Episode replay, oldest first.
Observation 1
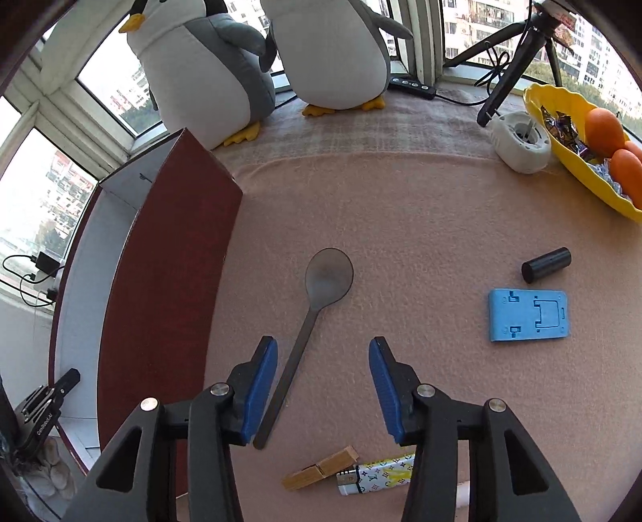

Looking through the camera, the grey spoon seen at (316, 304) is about 18.2 cm away.
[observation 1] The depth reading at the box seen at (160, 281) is 14.8 cm.
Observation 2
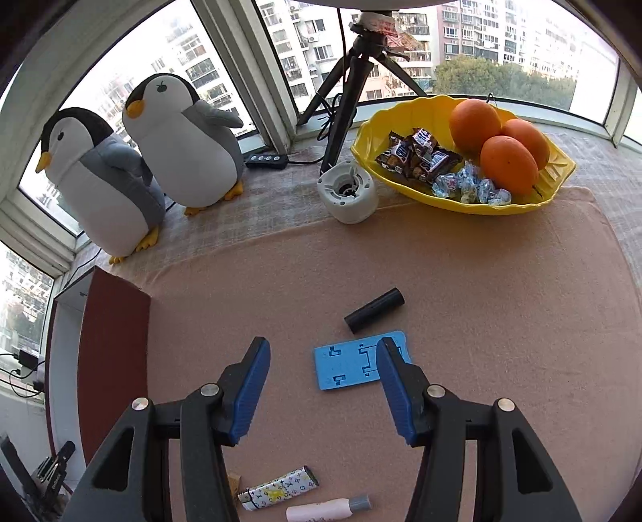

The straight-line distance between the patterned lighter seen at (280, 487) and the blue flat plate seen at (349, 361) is 13.1 cm.
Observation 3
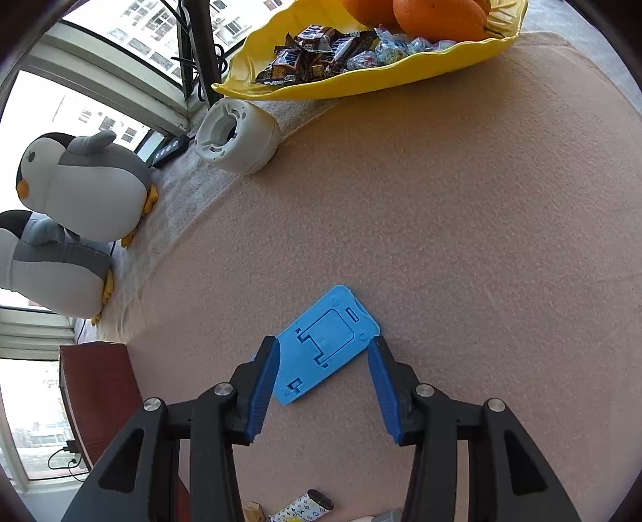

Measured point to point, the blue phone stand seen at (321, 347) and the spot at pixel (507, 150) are 16.5 cm apart.
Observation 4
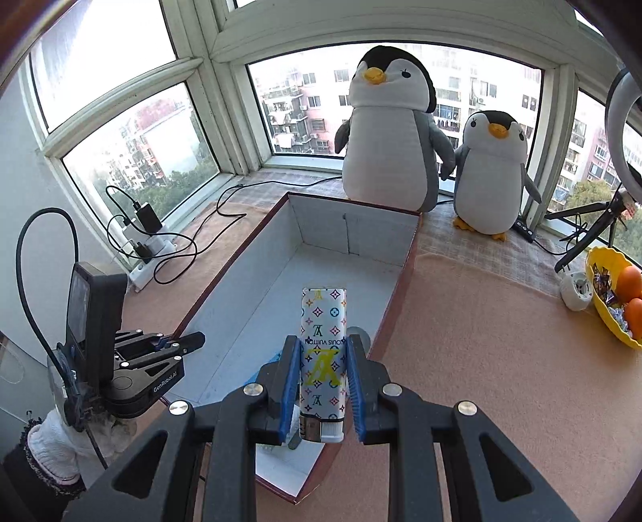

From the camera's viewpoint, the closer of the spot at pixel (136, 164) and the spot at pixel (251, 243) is the spot at pixel (251, 243).
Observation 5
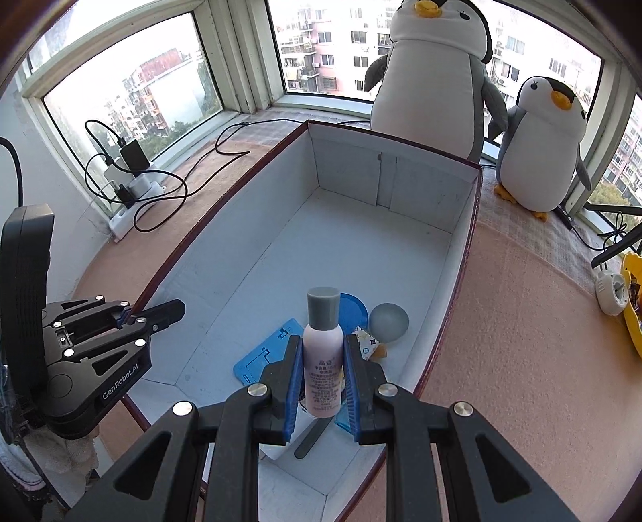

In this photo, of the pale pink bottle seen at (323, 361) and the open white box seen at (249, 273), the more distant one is the open white box.
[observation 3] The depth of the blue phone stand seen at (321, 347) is 13.1 cm.
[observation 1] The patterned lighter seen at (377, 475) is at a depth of 12.2 cm.
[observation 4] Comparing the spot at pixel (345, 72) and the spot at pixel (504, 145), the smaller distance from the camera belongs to the spot at pixel (504, 145).
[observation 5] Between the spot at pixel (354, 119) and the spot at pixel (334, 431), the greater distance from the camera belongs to the spot at pixel (354, 119).
